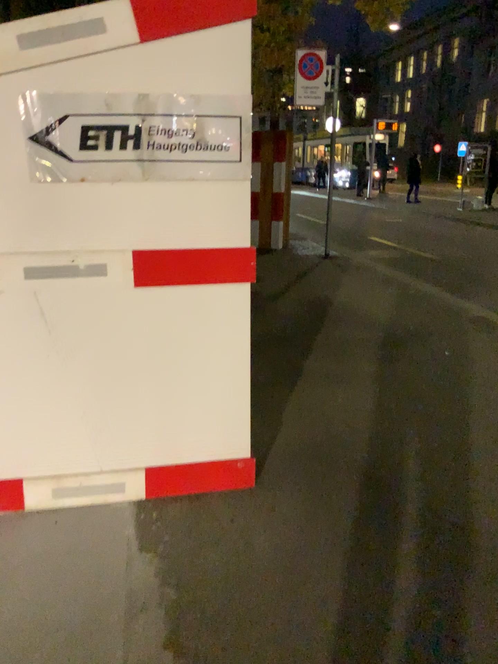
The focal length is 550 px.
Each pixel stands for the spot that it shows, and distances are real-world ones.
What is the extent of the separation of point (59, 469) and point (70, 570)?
488 mm

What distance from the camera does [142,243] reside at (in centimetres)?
215

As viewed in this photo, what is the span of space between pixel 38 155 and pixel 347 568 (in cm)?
186

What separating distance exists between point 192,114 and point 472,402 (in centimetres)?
255

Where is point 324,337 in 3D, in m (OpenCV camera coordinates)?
(0.64, 0.11, 4.63)

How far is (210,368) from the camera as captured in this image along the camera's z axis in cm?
234

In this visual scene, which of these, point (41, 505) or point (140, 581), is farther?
point (41, 505)

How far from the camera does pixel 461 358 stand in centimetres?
428

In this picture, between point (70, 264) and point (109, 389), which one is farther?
point (109, 389)

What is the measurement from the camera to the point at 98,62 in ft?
6.35

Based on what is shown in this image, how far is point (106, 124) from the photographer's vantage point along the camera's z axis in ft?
6.42

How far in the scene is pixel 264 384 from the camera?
145 inches

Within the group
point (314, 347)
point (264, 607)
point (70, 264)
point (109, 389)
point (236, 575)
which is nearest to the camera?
point (264, 607)

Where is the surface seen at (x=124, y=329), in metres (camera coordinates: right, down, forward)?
(-0.50, 0.02, 2.21)

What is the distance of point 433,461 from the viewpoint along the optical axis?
109 inches

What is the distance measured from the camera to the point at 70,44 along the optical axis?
189 cm

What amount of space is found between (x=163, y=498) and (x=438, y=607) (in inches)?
46.3

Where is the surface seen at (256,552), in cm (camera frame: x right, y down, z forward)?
(3, 87, 209)

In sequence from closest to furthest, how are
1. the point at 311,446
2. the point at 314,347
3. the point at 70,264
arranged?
the point at 70,264
the point at 311,446
the point at 314,347

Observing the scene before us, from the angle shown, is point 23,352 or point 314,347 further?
point 314,347

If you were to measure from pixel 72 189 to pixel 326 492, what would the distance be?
168 centimetres

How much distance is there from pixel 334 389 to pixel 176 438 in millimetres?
1527

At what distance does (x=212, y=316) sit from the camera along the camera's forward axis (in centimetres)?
228
